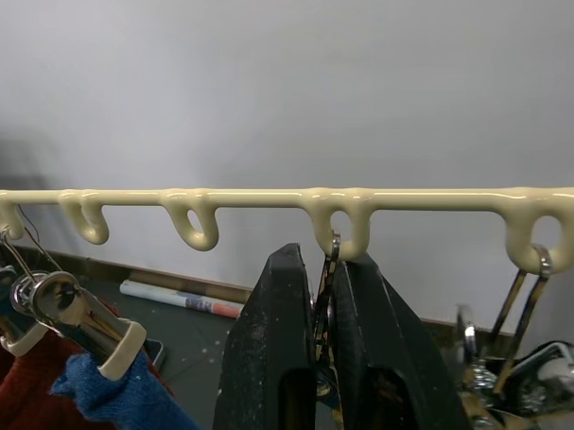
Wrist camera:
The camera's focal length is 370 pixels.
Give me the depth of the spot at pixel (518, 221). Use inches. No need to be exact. Somewhere near 3 in.
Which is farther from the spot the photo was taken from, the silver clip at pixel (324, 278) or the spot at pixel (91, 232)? The spot at pixel (91, 232) is more distant.
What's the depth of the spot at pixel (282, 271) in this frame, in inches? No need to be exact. 3 in from the camera.
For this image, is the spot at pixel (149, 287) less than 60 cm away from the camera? No
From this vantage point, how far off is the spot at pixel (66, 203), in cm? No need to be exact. Somewhere near 10 cm.
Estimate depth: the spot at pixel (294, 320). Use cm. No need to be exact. 7 cm or so.
